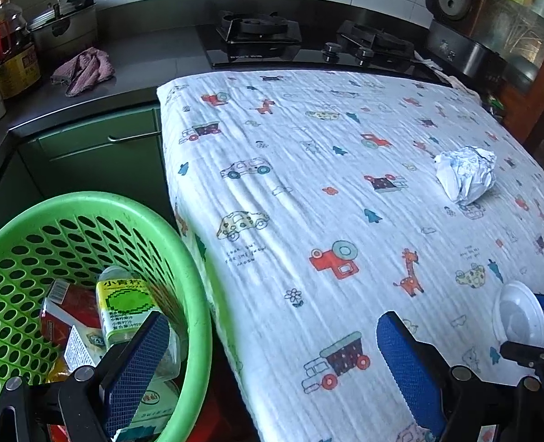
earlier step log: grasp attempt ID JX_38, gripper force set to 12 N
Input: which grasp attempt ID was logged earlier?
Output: The logged grasp attempt ID was JX_38.
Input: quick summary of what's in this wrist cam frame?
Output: A kitchen scene with two gripper fingers over a surface covered by a vehicle-print cloth, a crumpled white item on it, a basket holding packages on the left, and a stove on the counter behind.
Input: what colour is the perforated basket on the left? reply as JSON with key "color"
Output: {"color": "green"}
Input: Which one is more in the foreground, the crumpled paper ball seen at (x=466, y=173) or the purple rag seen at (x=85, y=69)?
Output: The crumpled paper ball.
